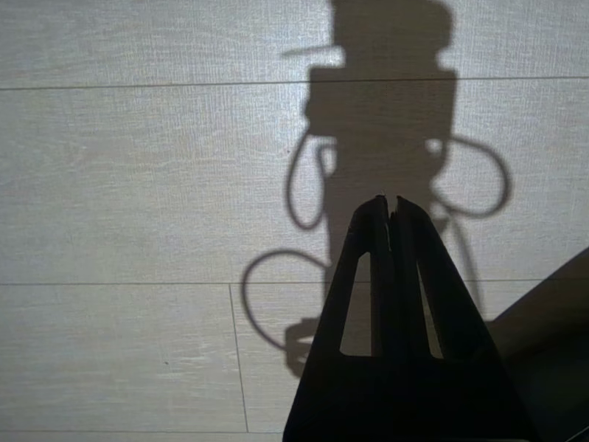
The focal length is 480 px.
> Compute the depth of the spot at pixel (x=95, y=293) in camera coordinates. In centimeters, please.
Maybe 52.4 centimeters.
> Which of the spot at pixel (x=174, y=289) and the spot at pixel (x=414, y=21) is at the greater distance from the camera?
The spot at pixel (x=174, y=289), I'd say.
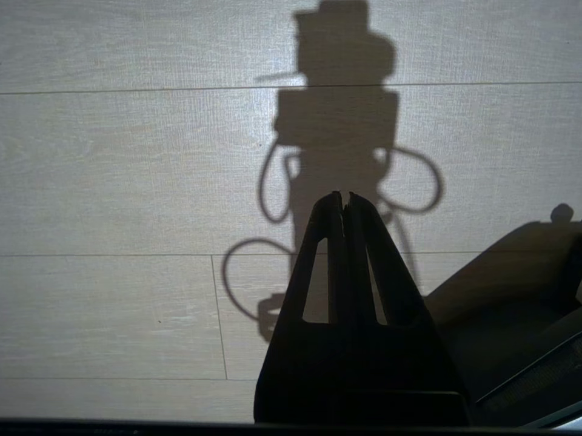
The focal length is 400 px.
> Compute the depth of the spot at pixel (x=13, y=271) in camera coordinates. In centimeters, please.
Maybe 52.2 centimeters.
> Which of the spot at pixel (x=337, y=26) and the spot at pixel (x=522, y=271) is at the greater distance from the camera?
The spot at pixel (x=522, y=271), I'd say.
